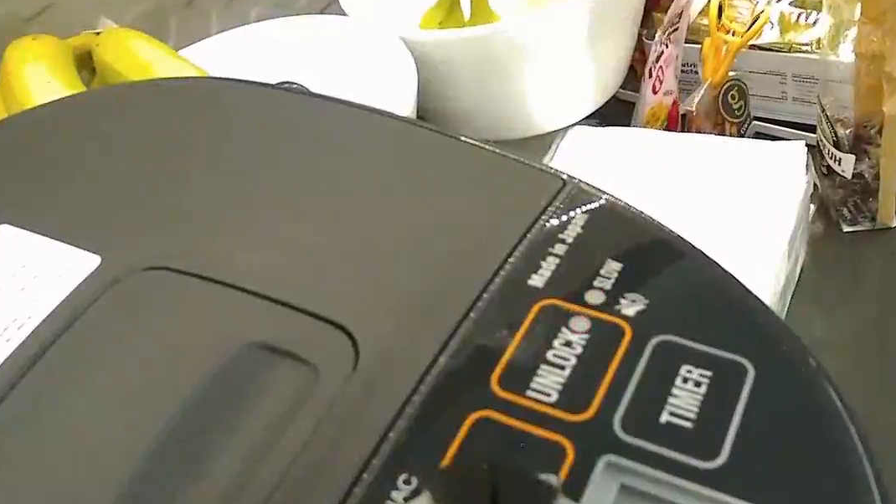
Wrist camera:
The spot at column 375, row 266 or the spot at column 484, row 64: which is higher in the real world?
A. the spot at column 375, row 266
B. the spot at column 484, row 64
A. the spot at column 375, row 266
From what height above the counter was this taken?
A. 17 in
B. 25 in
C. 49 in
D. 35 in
A. 17 in
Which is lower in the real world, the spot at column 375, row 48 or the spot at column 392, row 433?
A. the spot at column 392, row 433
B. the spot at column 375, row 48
B. the spot at column 375, row 48
